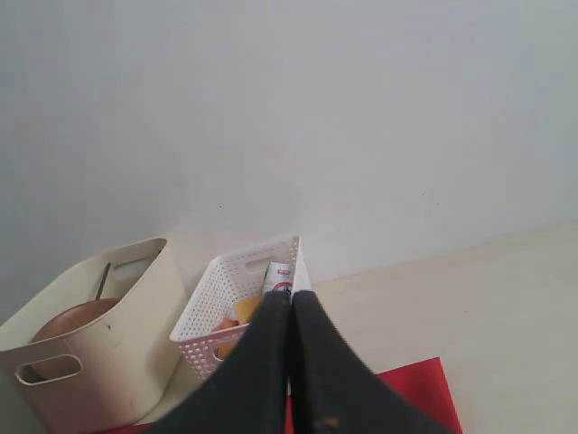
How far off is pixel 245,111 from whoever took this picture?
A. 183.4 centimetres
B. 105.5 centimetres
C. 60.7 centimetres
C
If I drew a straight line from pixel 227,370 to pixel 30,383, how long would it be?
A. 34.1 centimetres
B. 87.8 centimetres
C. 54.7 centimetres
C
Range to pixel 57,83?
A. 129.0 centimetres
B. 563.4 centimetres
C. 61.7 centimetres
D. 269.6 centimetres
C
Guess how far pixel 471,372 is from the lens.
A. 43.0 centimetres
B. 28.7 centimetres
A
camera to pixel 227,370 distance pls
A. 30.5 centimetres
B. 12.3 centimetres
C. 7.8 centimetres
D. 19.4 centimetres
C
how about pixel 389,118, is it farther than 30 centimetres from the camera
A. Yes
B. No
A
